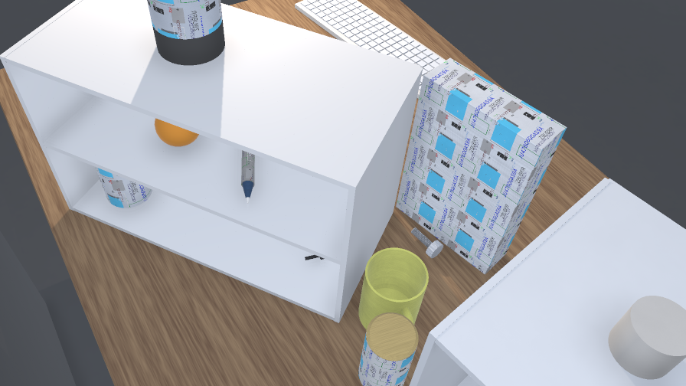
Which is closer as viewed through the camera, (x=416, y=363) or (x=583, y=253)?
(x=583, y=253)

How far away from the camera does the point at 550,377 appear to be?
0.506 meters

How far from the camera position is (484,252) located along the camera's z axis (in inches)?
36.37

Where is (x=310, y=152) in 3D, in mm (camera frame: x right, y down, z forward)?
(-37, -46, 676)

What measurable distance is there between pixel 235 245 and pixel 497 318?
51.6 cm

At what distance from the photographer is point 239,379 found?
81.7 centimetres

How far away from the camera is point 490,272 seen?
0.957m

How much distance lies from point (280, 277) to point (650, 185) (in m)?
1.817

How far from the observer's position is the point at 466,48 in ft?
8.891

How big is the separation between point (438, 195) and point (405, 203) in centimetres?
8.8

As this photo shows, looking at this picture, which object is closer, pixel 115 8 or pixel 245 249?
pixel 115 8

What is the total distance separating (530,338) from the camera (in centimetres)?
52.8

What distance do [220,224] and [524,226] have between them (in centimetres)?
51.5

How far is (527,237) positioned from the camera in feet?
3.308

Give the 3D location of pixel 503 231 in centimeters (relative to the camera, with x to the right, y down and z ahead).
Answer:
(23.3, 5.6, 86.6)

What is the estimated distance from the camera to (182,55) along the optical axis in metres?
0.749

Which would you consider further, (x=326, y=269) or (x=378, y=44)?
(x=378, y=44)
